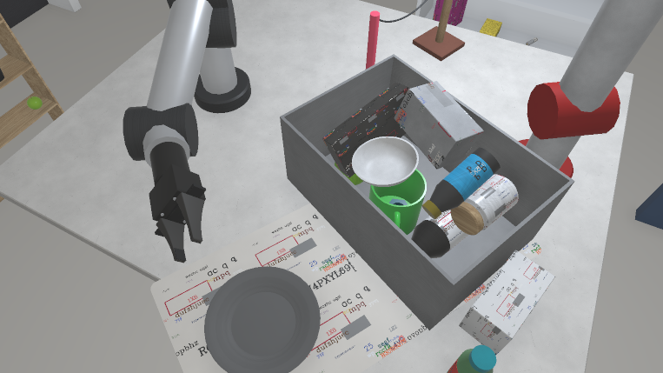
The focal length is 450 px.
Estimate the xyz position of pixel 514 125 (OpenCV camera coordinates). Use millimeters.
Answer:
(389, -129, 968)

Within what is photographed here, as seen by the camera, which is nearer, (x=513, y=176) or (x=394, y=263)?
(x=394, y=263)

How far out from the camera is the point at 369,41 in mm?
921

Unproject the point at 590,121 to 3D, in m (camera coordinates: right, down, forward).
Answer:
(0.406, -0.103, 0.719)

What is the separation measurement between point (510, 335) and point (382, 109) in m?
0.393

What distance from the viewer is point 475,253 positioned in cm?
78.5

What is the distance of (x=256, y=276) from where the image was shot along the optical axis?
0.744 m

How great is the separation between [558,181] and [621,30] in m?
0.218

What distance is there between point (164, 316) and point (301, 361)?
235 millimetres

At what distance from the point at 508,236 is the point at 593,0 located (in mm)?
1220

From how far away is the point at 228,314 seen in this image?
713mm

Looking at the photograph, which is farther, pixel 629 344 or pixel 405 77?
pixel 629 344

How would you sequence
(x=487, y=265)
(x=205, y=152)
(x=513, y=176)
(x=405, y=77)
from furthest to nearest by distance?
(x=205, y=152) > (x=405, y=77) > (x=513, y=176) > (x=487, y=265)

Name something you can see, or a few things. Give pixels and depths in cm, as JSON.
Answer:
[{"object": "bowl", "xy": [385, 161], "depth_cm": 76.9}, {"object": "box", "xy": [437, 124], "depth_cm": 70.3}, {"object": "bottle", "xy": [470, 371], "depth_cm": 57.8}, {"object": "jar", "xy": [485, 205], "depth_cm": 70.0}]

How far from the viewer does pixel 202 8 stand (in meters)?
0.802

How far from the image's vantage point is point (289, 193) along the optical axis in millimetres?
860

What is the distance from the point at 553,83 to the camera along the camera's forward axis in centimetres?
73.2

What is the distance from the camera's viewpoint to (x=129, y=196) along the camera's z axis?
2.800ft
